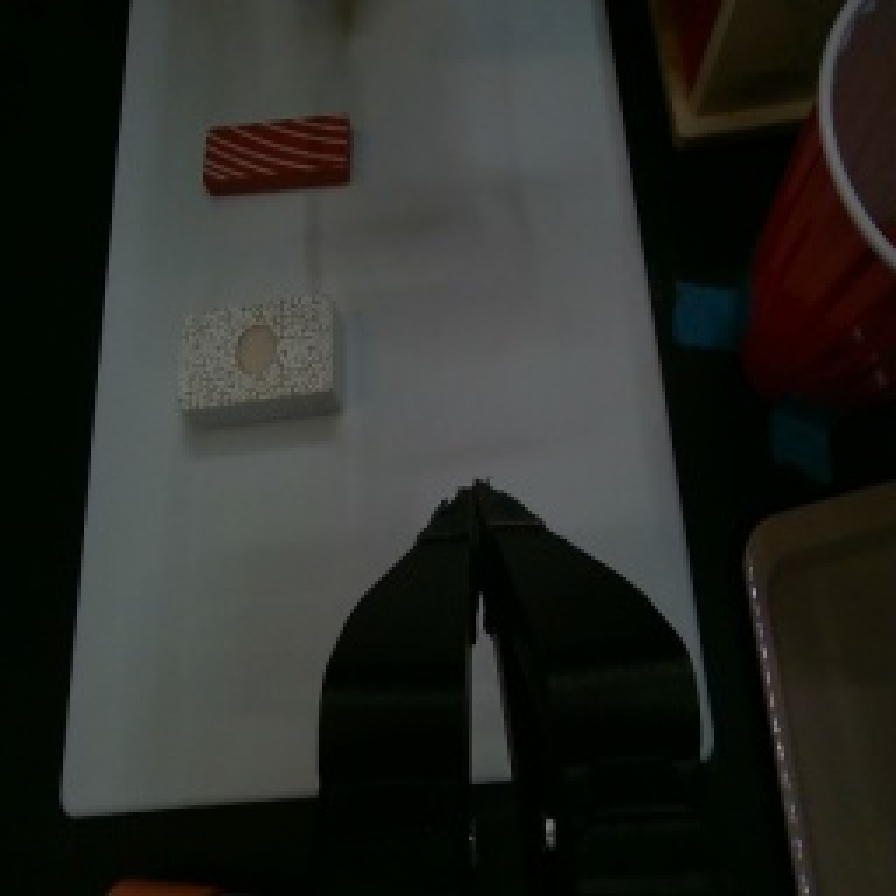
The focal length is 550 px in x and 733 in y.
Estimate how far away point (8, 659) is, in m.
0.235
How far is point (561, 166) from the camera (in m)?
0.275
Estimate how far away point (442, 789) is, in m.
0.071
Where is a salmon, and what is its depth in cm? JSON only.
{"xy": [278, 155], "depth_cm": 27.3}
